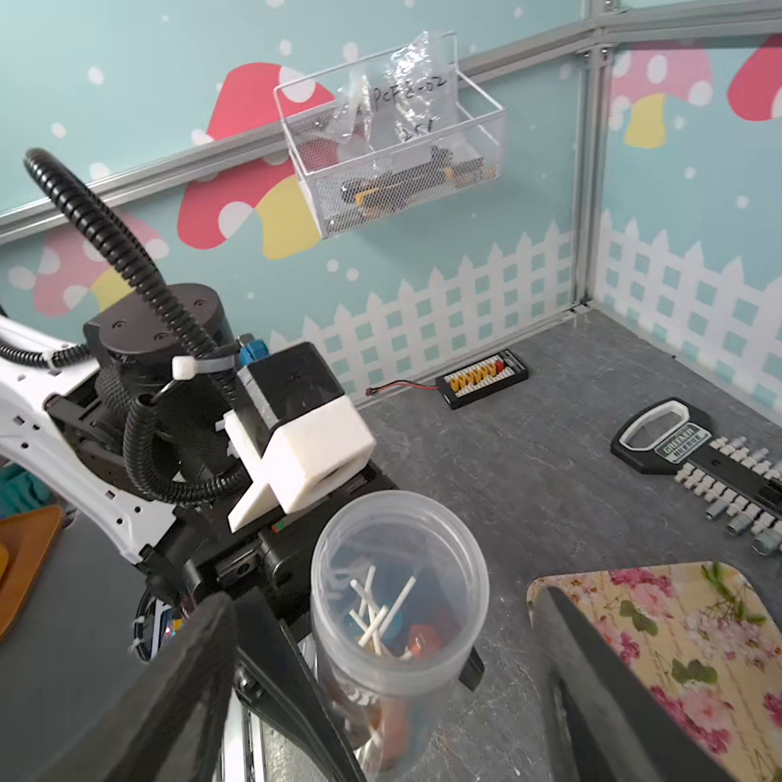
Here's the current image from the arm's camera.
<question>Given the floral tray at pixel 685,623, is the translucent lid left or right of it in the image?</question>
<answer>Left</answer>
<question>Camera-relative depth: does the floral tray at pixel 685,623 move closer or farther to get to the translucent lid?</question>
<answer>Closer</answer>
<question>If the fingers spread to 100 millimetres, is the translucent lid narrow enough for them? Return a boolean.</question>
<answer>True</answer>
